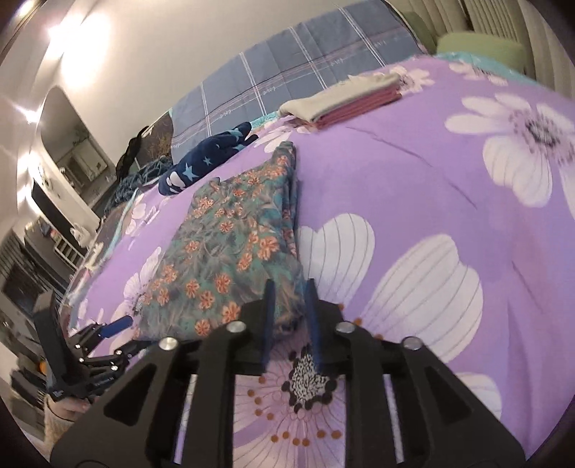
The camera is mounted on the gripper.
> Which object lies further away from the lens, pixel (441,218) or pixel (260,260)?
Farther: pixel (260,260)
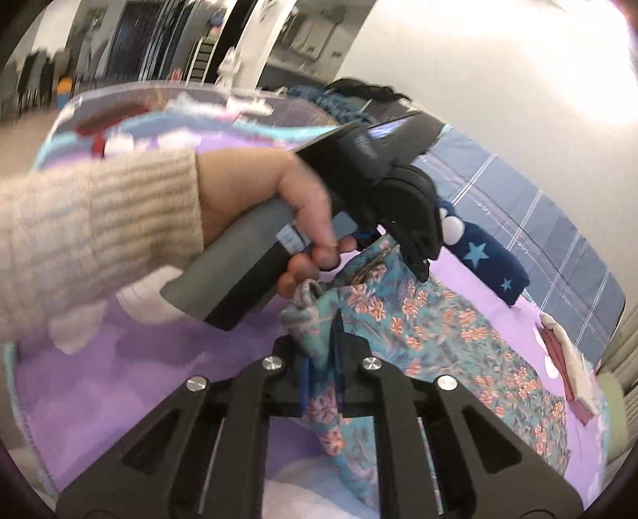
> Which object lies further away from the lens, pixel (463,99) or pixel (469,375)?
Farther: pixel (463,99)
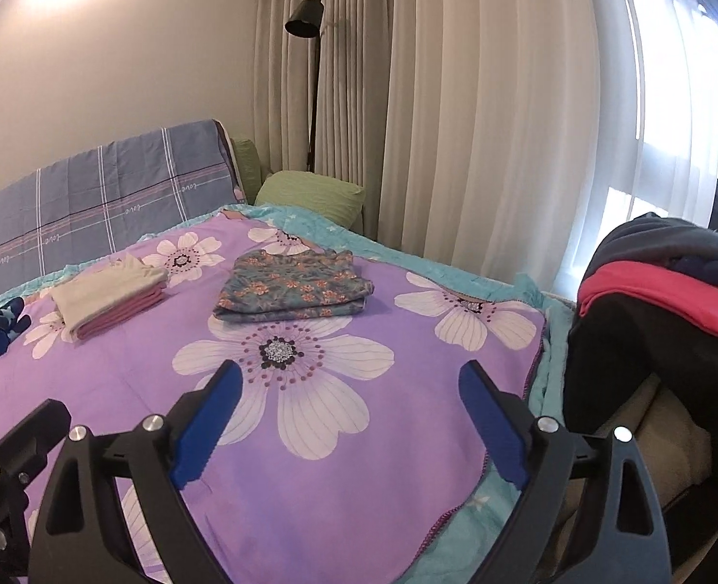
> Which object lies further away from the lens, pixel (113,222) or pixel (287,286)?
Farther: pixel (113,222)
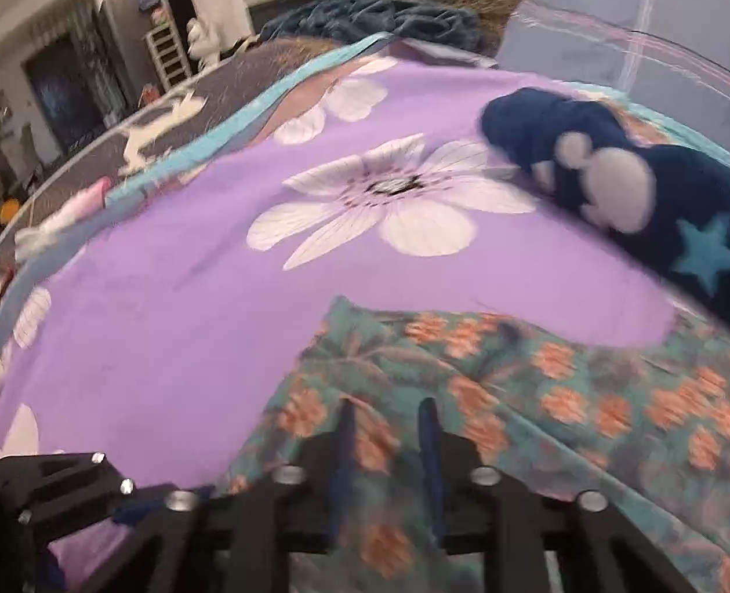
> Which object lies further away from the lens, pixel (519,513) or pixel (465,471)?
Farther: pixel (465,471)
